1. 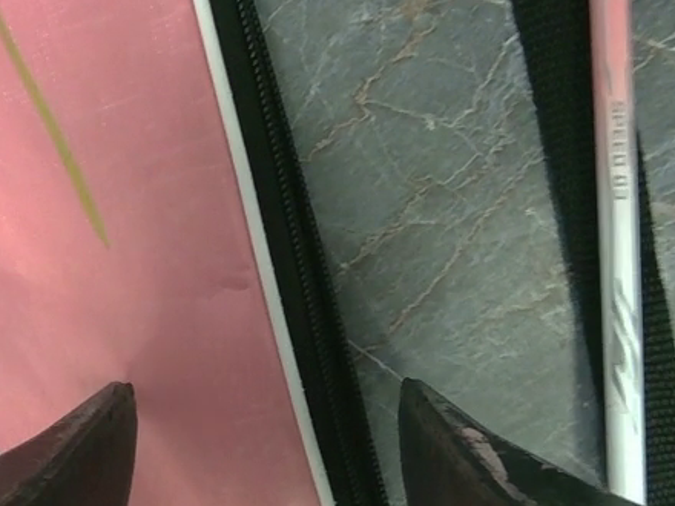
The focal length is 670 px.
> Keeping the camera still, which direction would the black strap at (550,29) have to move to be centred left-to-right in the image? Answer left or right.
left
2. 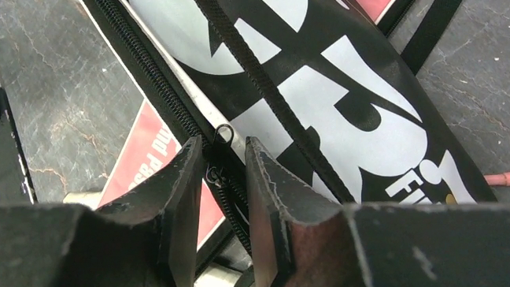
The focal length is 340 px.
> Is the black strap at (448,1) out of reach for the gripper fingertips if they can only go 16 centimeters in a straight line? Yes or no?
yes
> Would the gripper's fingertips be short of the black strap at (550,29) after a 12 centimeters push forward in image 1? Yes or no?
no
